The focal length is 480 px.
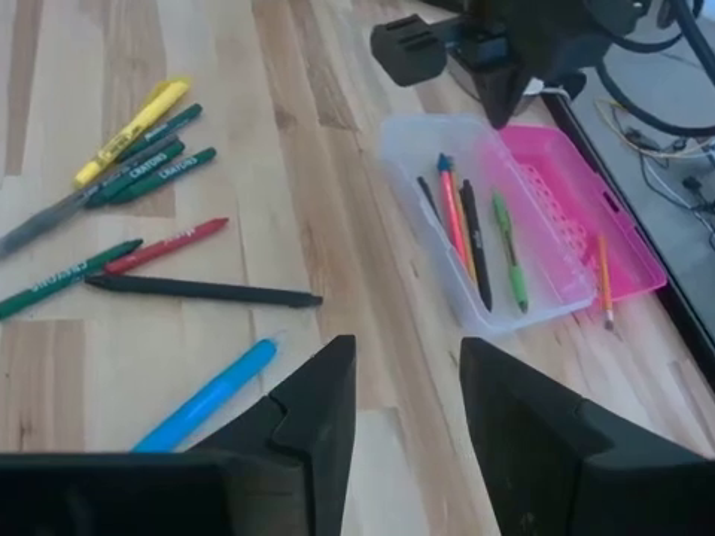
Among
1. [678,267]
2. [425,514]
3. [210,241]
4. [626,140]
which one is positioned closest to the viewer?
[425,514]

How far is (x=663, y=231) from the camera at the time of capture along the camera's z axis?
2.439 metres

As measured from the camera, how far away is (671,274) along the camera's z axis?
0.519 metres

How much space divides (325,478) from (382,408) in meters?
0.256

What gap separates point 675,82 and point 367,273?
165.46 inches

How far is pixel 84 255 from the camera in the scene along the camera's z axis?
0.291 meters

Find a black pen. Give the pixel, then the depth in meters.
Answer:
[198, 292], 0.303 meters

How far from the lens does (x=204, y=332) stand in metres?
0.295

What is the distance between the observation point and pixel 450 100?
22.16 inches

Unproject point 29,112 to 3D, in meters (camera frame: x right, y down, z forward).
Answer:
(-0.223, -0.106, 0.329)

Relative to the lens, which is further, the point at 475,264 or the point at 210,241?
the point at 475,264

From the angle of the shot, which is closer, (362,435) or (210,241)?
(362,435)

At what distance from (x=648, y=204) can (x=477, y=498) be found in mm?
2710

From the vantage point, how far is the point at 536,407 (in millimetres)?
71

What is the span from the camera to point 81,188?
0.312m

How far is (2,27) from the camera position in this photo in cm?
35.9

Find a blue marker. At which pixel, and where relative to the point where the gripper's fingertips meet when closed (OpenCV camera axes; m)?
(209, 395), offset (-0.094, 0.051, 0.157)

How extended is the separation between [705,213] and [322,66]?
302.5 centimetres

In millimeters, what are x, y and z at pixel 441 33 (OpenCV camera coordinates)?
(53, -148, 304)
